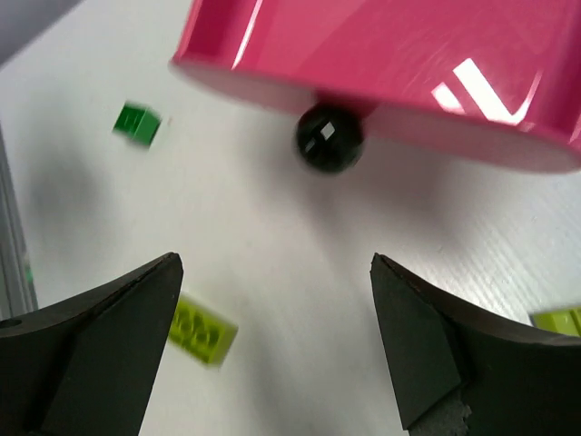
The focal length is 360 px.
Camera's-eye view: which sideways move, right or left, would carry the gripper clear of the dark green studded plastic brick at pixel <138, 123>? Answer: Right.
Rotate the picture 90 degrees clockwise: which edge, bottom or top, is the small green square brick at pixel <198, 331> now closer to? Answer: Top.
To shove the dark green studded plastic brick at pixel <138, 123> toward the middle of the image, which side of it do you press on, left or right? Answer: Left.
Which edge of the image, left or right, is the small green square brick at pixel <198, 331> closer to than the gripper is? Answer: Left.
